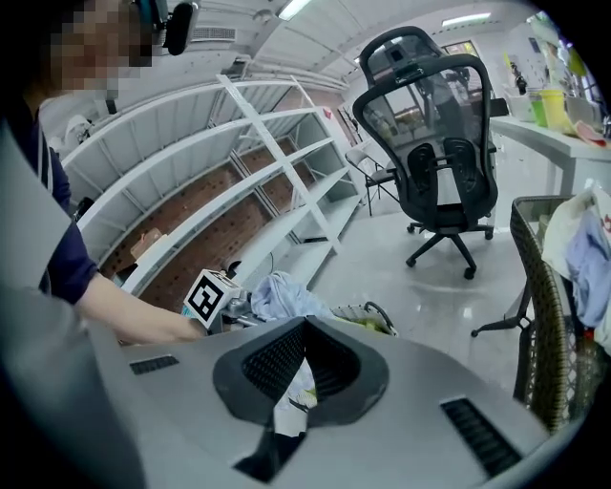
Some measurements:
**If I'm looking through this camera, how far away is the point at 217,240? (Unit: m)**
1.249 meters

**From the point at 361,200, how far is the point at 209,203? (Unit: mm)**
1807 millimeters

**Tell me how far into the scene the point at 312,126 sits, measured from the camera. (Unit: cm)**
157.1 centimeters

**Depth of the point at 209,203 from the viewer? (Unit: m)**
0.691 meters

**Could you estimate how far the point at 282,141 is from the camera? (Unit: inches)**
67.4 inches

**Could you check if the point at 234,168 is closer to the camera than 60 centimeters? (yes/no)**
No

